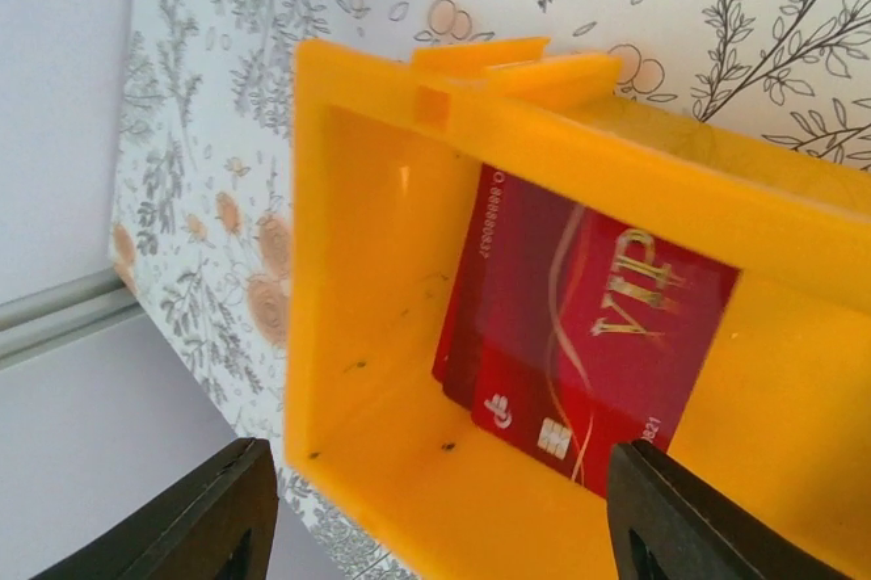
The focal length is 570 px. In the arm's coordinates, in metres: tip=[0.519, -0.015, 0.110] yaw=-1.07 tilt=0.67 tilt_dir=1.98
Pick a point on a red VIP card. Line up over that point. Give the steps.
Red VIP card: at (602, 298)
Going straight down, the gripper lands at: (598, 327)
Offset right in the picture: about 0.001 m
Offset up in the picture: about 0.008 m
Picture right, in the arm's axes = (cos(yaw), sin(yaw)) = (cos(-1.07), sin(-1.07)) = (0.480, -0.877)
Picture up, in the arm's axes = (-sin(yaw), cos(yaw)) = (0.877, 0.480)
Move = offset right * picture right + offset up * picture up = 0.001 * (0.480, -0.877) + 0.008 * (0.877, 0.480) = (0.007, 0.003) m
Target = tip + move = (0.519, -0.015) + (0.007, 0.003) = (0.526, -0.012) m
Length of the move = sqrt(0.007^2 + 0.003^2) = 0.008 m
Lined up before the move (within 0.02 m)? 0.008 < 0.02, so yes
